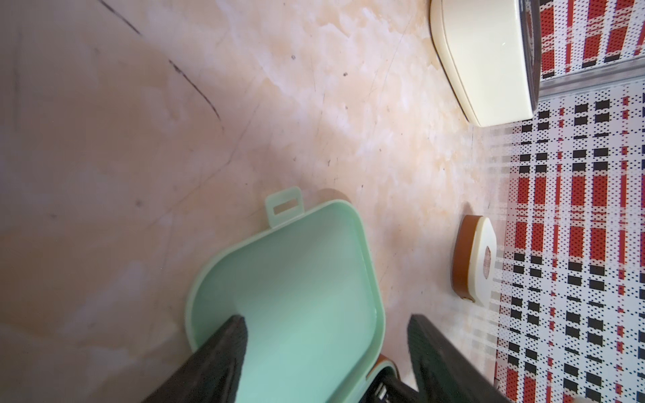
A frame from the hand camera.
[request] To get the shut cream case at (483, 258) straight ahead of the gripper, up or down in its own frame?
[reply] It's down.
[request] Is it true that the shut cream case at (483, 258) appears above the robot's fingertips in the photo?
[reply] Yes.
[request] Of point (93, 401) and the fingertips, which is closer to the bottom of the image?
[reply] Point (93, 401) is nearer the bottom of the image than the fingertips.
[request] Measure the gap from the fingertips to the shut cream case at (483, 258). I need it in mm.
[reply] I'd put it at 305 mm.
